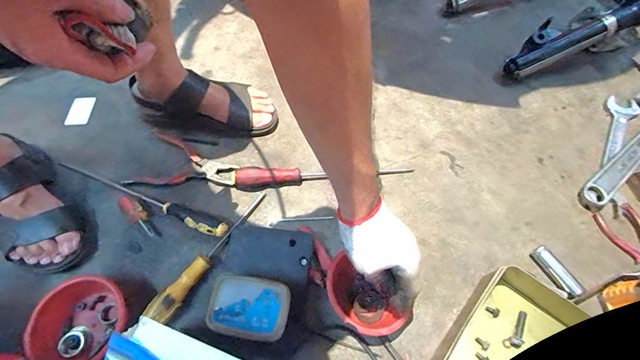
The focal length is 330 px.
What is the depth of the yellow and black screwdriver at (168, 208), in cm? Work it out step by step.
Edges: (59, 165), (229, 226)
True span parallel to the image plane ≈ 29.7 cm
Apparent span = √((229 - 59)² + (226 - 165)²) = 181 px
Distance from the camera = focal length · true span / apparent span = 330 · 29.7 / 181 = 54.1 cm
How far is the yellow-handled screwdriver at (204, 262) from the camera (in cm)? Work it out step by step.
Edges: (263, 192), (155, 321)
True span parallel to the image plane ≈ 24.9 cm
Apparent span = √((263 - 155)² + (321 - 192)²) = 168 px
Distance from the camera = focal length · true span / apparent span = 330 · 24.9 / 168 = 48.9 cm
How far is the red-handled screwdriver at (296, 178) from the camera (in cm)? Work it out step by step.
Edges: (233, 171), (414, 171)
True span parallel to the image plane ≈ 30.8 cm
Apparent span = 414 - 233 = 181 px
Distance from the camera = focal length · true span / apparent span = 330 · 30.8 / 181 = 56.2 cm
